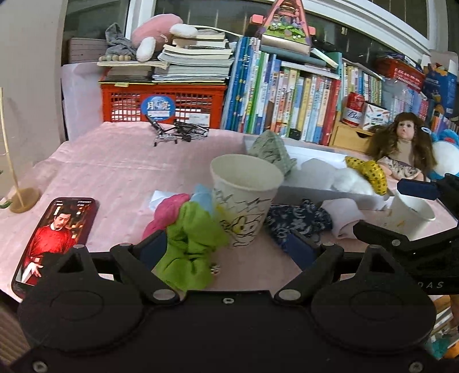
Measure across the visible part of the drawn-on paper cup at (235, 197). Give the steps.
Physical span: about 6.0 cm
Endpoints: (213, 187), (267, 212)
Apparent span = sqrt((267 - 213)^2 + (212 - 187)^2) = 60 px
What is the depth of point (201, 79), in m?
0.523
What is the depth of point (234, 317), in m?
0.051
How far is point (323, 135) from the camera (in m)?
0.668
